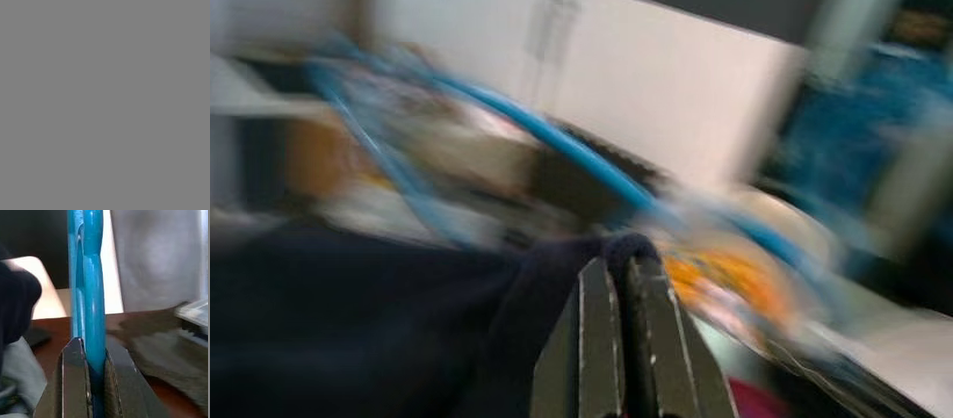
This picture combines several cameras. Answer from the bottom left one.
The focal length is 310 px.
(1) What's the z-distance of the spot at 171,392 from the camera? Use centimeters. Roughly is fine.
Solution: 44
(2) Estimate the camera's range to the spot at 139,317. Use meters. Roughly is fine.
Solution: 0.61
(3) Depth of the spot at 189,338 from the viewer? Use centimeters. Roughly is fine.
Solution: 51
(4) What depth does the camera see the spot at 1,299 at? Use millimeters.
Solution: 214
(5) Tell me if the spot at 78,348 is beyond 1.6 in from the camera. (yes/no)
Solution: Yes.
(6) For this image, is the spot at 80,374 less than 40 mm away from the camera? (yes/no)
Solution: No.
